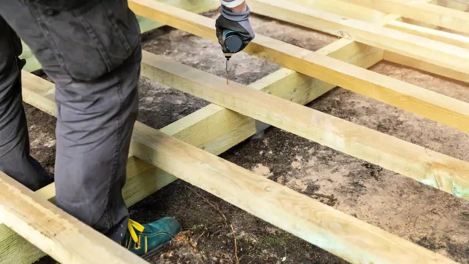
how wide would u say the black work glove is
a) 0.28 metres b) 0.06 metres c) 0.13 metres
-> c) 0.13 metres
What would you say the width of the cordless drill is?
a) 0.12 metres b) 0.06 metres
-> b) 0.06 metres
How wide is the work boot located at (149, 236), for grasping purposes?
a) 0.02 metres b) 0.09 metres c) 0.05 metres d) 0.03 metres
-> b) 0.09 metres
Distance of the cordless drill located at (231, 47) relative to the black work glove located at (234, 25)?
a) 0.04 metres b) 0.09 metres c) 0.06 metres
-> b) 0.09 metres
